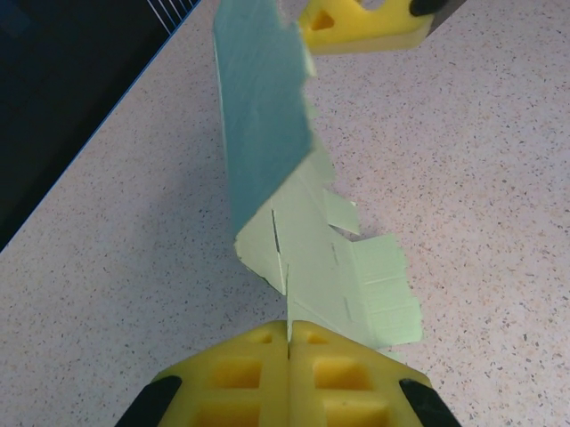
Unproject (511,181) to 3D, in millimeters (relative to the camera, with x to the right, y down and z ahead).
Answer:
(225, -32, 341)

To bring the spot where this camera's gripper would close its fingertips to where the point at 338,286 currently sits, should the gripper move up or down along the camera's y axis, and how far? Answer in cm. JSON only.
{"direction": "down", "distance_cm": 2.2}

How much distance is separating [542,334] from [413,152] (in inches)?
8.17

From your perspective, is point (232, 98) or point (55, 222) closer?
point (232, 98)

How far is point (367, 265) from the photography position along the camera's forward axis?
0.333 metres

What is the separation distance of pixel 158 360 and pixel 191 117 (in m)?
0.322

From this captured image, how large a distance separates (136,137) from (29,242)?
20.7 cm

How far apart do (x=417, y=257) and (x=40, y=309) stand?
447 millimetres

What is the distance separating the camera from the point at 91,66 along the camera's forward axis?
20.57 inches

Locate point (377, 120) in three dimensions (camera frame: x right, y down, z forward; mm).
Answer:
(110, -111, 414)

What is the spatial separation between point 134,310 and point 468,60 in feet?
1.613

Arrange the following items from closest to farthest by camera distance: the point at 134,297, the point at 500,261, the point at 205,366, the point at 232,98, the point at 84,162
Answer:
the point at 205,366
the point at 232,98
the point at 500,261
the point at 134,297
the point at 84,162

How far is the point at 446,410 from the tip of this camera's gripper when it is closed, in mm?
46

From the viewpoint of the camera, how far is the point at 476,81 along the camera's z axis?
1.312 ft

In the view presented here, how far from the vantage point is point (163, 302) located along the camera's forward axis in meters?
0.386

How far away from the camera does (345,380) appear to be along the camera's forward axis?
0.234ft

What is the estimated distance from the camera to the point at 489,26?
1.405ft

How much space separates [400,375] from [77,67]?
603mm

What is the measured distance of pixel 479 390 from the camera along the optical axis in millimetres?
278

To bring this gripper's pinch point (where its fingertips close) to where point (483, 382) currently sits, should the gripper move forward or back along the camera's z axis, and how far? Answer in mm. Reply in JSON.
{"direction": "forward", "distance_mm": 186}

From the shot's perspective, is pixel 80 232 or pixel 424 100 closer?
pixel 424 100

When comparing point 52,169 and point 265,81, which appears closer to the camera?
point 265,81

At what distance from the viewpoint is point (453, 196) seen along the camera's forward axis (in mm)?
350

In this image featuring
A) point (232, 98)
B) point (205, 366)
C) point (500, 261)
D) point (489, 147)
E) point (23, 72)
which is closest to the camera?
point (205, 366)

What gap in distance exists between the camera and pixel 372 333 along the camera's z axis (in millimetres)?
303

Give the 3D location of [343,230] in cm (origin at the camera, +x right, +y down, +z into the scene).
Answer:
(6.0, 1.8, 35.5)

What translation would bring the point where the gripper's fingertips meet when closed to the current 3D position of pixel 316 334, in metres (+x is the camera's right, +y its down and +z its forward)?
(0.006, -0.006, -0.012)
